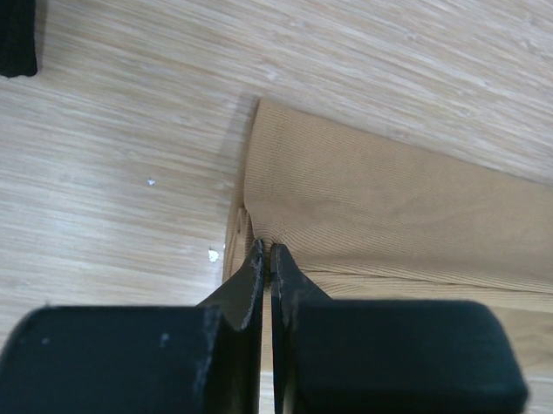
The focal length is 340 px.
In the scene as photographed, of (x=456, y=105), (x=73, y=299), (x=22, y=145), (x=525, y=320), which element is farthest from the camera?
(x=525, y=320)

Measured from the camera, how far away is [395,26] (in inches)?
8.59

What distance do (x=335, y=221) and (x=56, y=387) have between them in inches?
7.51

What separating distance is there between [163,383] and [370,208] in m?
0.206

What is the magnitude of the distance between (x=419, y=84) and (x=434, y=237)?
0.104 meters

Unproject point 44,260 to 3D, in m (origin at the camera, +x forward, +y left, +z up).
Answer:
(0.200, 0.137, -0.031)

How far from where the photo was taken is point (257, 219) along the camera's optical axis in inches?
7.57

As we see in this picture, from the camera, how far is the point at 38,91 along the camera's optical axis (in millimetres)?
184

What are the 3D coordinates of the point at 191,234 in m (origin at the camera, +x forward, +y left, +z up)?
(0.216, 0.054, -0.018)

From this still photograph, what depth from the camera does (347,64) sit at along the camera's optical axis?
0.216 metres

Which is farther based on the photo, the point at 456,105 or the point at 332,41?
the point at 456,105

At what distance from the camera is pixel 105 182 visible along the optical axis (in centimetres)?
20.0

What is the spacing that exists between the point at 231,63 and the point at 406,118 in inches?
4.78

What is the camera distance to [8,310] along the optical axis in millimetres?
201

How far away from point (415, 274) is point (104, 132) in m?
0.208

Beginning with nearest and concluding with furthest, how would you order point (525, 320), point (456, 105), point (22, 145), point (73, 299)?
point (22, 145), point (73, 299), point (456, 105), point (525, 320)

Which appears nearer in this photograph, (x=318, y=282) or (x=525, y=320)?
(x=318, y=282)

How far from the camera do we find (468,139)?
24.4 cm

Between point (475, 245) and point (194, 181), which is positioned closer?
point (194, 181)

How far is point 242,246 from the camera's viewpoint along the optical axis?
0.198 meters

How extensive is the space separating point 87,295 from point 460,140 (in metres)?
0.271

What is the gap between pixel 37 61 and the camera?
0.181 metres

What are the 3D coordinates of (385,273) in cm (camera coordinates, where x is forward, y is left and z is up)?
(21.4, -6.8, -4.2)
